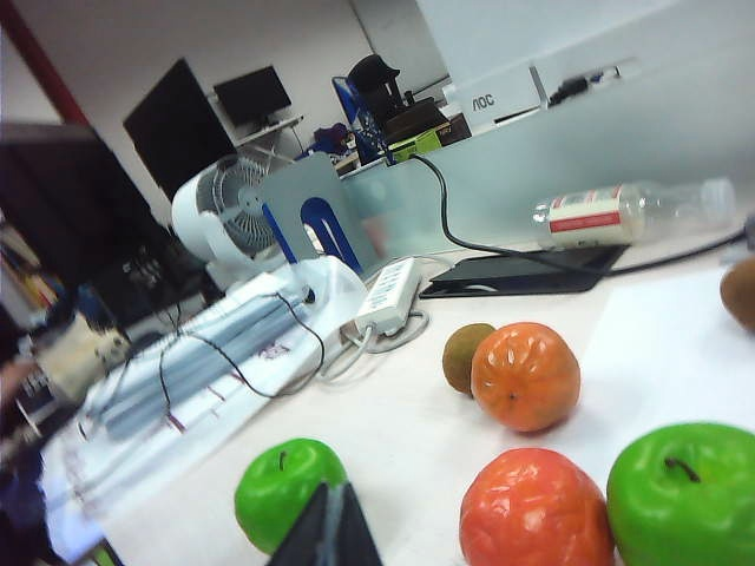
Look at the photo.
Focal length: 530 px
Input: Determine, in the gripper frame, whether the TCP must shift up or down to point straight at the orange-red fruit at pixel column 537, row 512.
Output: down
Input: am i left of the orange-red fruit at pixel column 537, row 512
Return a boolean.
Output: true
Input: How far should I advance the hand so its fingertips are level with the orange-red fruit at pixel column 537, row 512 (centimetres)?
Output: 9.5 cm
